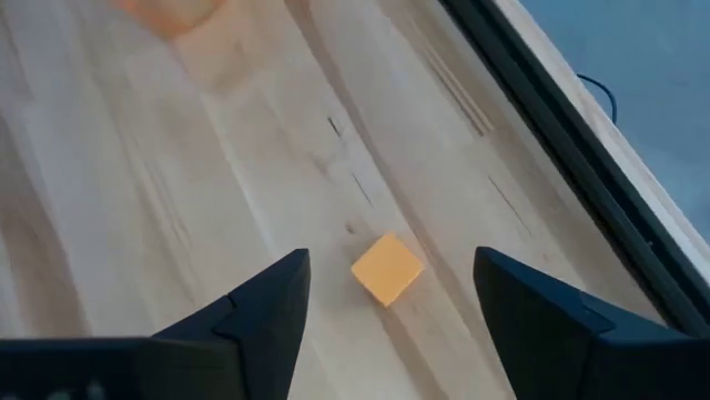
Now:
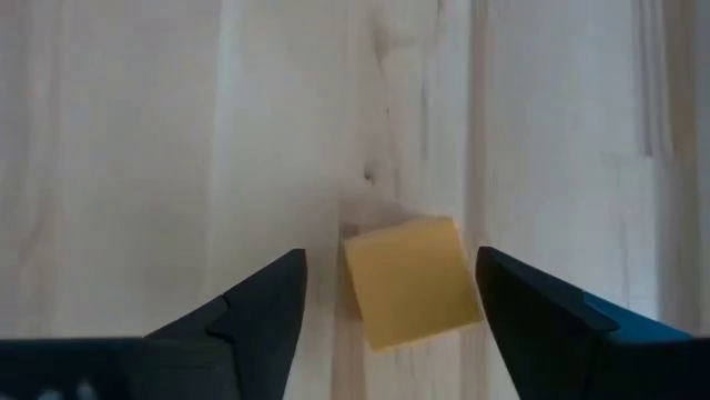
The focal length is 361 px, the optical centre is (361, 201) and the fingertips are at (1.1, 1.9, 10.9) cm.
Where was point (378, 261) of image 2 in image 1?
[372, 269]
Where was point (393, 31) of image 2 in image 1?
[323, 156]
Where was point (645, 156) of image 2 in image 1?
[480, 136]
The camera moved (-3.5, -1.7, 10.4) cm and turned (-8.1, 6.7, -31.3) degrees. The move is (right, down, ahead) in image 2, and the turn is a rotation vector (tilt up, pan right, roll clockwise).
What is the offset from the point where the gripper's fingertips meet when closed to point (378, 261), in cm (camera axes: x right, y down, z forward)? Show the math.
Match in image 1: (372, 269)
Lens distortion: small
With the camera's turn undone = (372, 269) rotated by (8.1, -6.7, 31.3) degrees = (309, 205)
Parallax in x = 309 − 378 = -69 px
Pixels from centre = 309 − 361 = -52 px
Depth = (focal length × move right − pixels from centre × move ahead) ÷ parallax = (361 × (-3.5) − (-52) × 10.4) ÷ (-69) = (-1263.5 − (-540.8)) ÷ (-69) = -722.7 ÷ (-69) = 10.5 cm
Right of the camera = (x − centre x) × depth ÷ focal length = (378 − 361) × 10.5 ÷ 361 = 0.5 cm
Down from the camera = (y − centre y) × depth ÷ focal length = (261 − 201) × 10.5 ÷ 361 = 1.7 cm
Offset = (right, down, depth) − fingertips = (0.5, 1.7, 10.5) − (1.1, 1.9, 10.9) = (-0.6, -0.2, -0.4) cm
Would closing now pinch that exact spot? yes
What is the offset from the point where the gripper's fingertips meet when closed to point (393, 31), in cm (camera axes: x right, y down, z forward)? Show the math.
Match in image 1: (323, 156)
Lens distortion: small
With the camera's turn undone = (323, 156) rotated by (8.1, -6.7, 31.3) degrees = (324, 79)
Parallax in x = 324 − 393 = -69 px
Pixels from centre = 324 − 361 = -37 px
Depth = (focal length × move right − pixels from centre × move ahead) ÷ parallax = (361 × (-3.5) − (-37) × 10.4) ÷ (-69) = (-1263.5 − (-384.8)) ÷ (-69) = -878.7 ÷ (-69) = 12.7 cm
Right of the camera = (x − centre x) × depth ÷ focal length = (393 − 361) × 12.7 ÷ 361 = 1.1 cm
Down from the camera = (y − centre y) × depth ÷ focal length = (31 − 201) × 12.7 ÷ 361 = -6.0 cm
Offset = (right, down, depth) − fingertips = (1.1, -6.0, 12.7) − (1.1, 1.9, 10.9) = (0.0, -7.9, 1.8) cm
Would closing now pinch that exact spot? no
